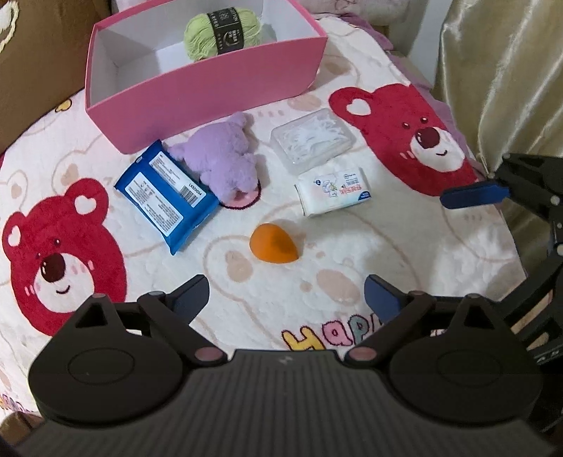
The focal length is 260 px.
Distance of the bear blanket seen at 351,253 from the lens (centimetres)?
about 30.4 centimetres
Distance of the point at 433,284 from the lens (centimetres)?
about 29.9 centimetres
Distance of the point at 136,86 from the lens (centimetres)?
about 20.7 centimetres
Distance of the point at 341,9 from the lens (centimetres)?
about 38.7 centimetres
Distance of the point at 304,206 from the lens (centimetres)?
about 30.8 centimetres
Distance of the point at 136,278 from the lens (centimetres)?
about 26.8 centimetres
